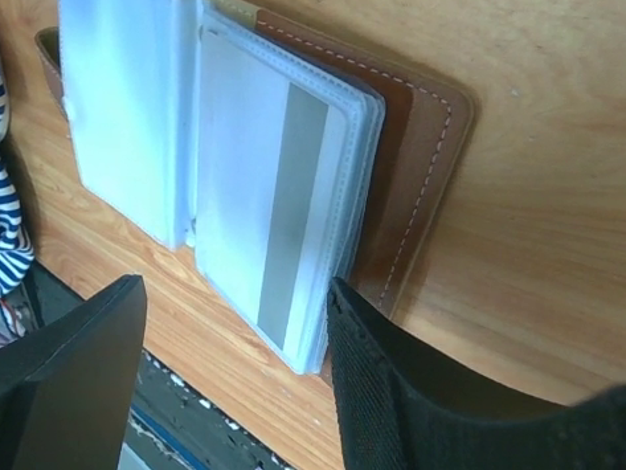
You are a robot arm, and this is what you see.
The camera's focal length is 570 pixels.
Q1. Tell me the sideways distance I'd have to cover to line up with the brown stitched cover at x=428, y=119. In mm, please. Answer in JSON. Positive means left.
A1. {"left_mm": -44}

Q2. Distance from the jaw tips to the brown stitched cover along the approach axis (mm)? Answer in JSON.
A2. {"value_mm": 14}

